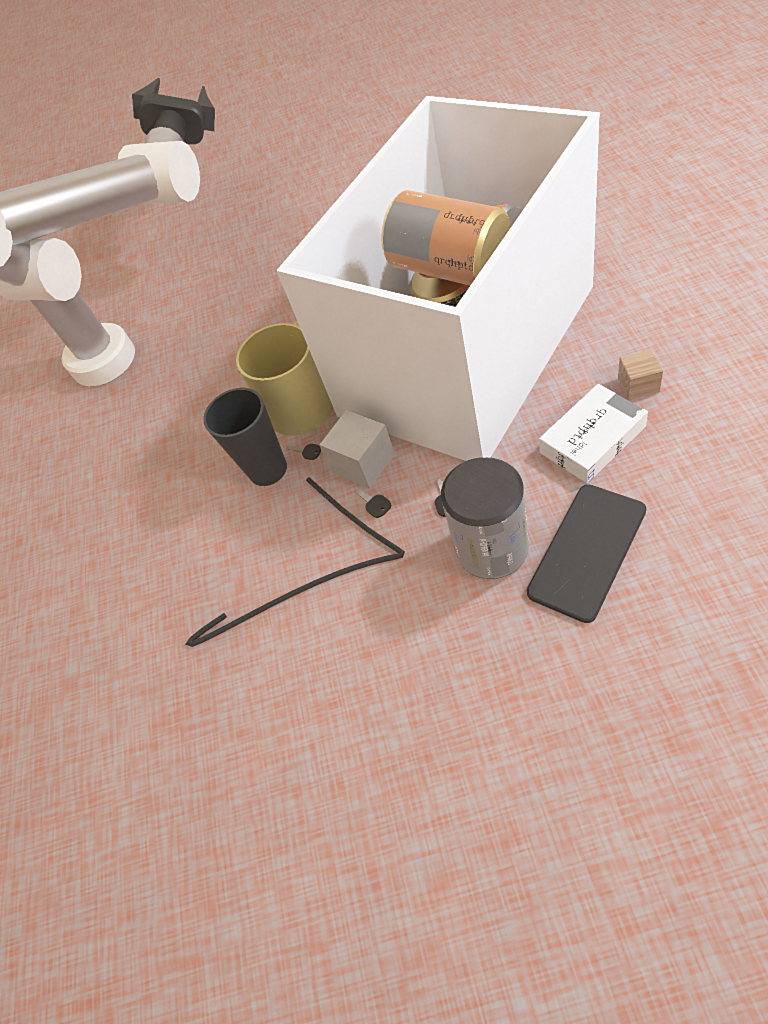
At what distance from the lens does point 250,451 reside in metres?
0.766

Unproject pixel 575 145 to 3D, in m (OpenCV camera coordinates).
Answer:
(0.186, -0.356, 0.689)

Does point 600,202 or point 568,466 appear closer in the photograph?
point 568,466

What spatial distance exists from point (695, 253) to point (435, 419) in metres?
0.422

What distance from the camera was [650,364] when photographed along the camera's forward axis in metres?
0.761

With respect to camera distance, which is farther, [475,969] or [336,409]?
[336,409]

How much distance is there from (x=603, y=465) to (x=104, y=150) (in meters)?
1.175

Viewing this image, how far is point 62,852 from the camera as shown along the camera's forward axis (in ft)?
2.134

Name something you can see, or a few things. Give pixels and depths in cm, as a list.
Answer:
- key (375, 504): 78.0 cm
- mug (290, 391): 80.1 cm

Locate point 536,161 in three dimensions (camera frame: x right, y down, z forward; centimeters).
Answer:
(16.8, -38.6, 78.1)

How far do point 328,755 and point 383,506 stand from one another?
267 mm

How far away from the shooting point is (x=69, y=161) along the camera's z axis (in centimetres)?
136.6

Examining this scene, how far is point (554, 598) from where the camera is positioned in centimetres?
67.1

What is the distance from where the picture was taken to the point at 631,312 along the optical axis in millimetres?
853

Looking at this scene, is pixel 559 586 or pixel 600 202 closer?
pixel 559 586

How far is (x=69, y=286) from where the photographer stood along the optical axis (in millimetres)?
886

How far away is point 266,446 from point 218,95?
0.973 metres

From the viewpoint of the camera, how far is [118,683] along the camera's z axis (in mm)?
732
